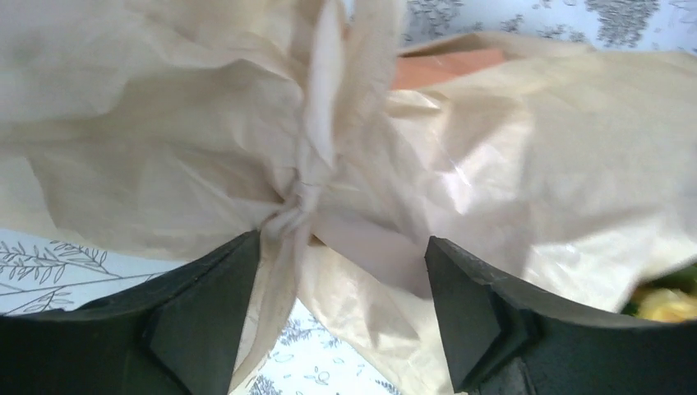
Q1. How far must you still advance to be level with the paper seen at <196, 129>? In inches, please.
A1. About 1.6 in, forward only.

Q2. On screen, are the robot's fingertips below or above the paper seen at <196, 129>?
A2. The robot's fingertips appear below the paper seen at <196, 129> in the picture.

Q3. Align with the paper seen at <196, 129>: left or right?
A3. Looks like left.

